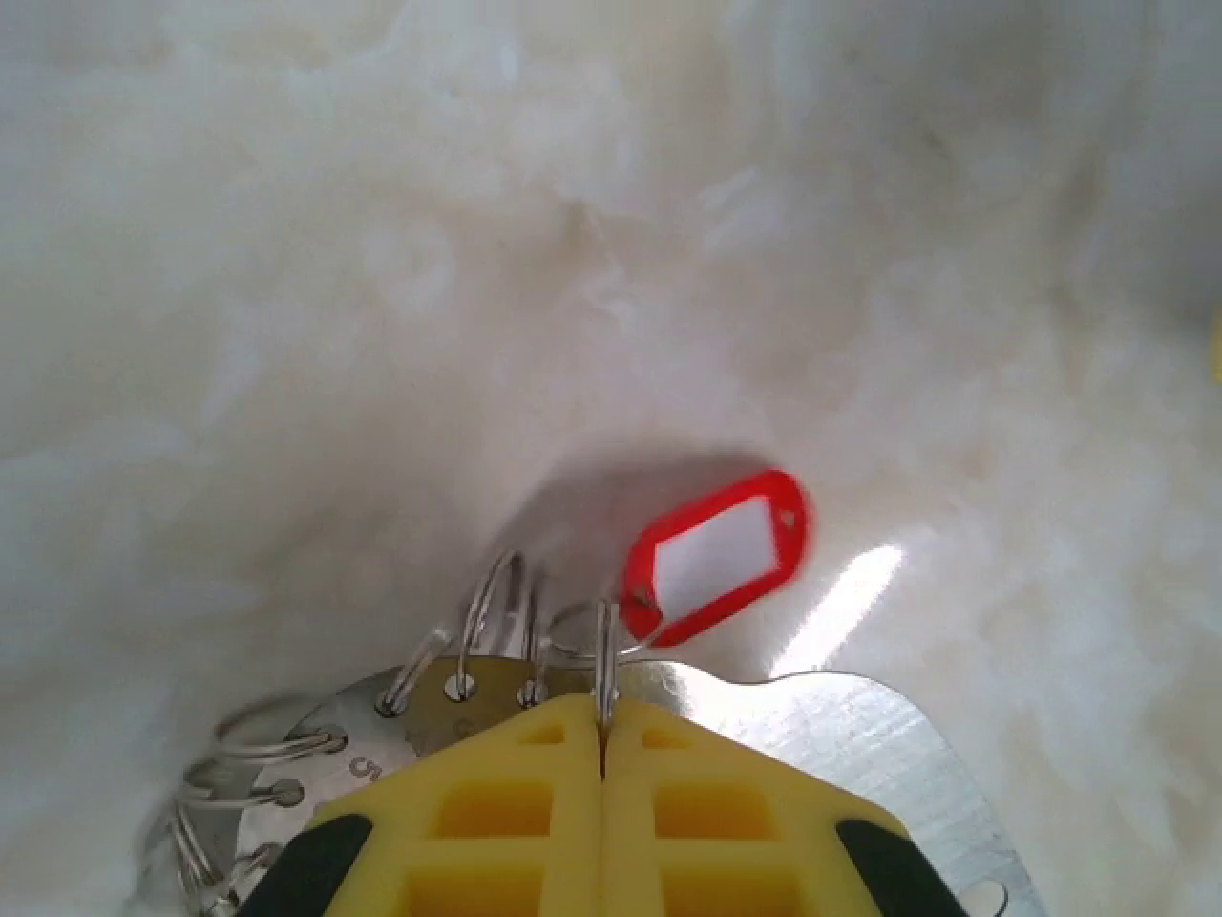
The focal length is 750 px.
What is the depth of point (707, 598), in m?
0.135
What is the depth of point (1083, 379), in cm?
16.4
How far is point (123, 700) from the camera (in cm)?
11.6
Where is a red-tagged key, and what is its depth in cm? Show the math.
Position in the image: (715, 554)
Endpoints: (624, 605), (809, 506)
Apparent size = sqrt((809 - 624)^2 + (605 - 506)^2) = 210 px
Real size ≈ 4.0 cm
Depth = focal length * real size / apparent size = 750 * 4.0 / 210 = 14.3 cm
